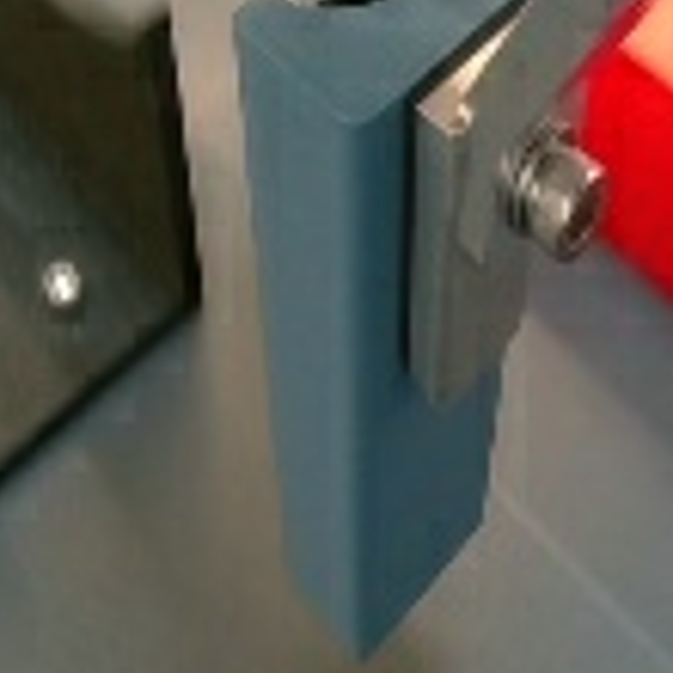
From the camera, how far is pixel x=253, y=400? approximately 26.6 centimeters
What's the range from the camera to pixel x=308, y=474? approximately 17.0 centimeters
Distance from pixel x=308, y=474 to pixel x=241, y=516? approximately 8.1 centimeters
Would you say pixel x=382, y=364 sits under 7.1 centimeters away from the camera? no
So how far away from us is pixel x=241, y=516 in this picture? approximately 24.7 centimeters
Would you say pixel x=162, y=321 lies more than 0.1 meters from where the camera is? yes
